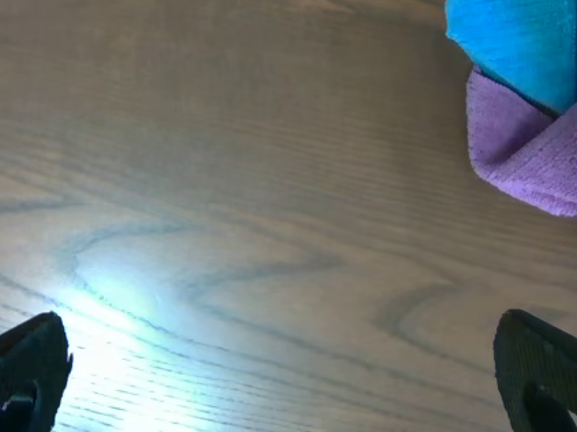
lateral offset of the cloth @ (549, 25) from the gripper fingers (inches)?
6.5 in to the right

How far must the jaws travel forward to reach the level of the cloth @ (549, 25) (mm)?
211 mm

